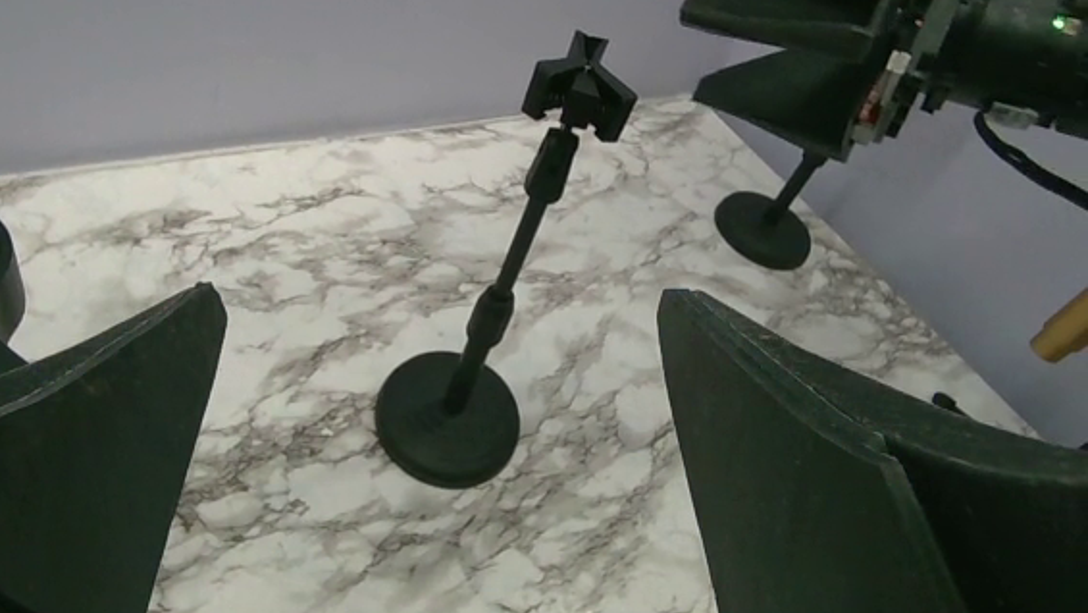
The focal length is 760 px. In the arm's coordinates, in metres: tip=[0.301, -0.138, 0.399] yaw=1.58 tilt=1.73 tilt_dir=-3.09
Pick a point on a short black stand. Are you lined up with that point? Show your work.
Short black stand: pixel (447, 413)
Where the gripper would land, going straight down: below the picture
Gap right in the picture: about 0.076 m
Gap up in the picture: about 0.222 m
Picture right, in the arm's axes = (cos(yaw), sin(yaw)) = (cos(1.58), sin(1.58)) = (-0.009, 1.000)
Picture up, in the arm's axes = (-sin(yaw), cos(yaw)) = (-1.000, -0.009)
Move = gap right * picture right + gap up * picture up = 0.076 * (-0.009, 1.000) + 0.222 * (-1.000, -0.009) = (-0.223, 0.074) m
Goal = tip + move = (0.301, -0.138) + (-0.223, 0.074) = (0.078, -0.064) m
Distance to move = sqrt((-0.223)^2 + 0.074^2) = 0.235 m
Lined up (within 0.02 m)? 0.235 >= 0.02, so no
